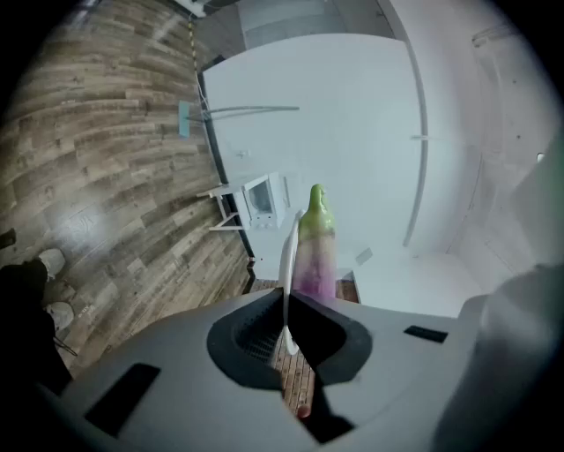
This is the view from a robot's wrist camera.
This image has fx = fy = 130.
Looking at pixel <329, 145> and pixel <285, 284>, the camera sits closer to pixel <285, 284>.
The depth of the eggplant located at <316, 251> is 10.6 cm.
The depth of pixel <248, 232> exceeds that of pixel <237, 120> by 59.4 cm.
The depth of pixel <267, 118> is 98.9 cm.
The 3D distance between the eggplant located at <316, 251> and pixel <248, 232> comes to 158.5 cm.
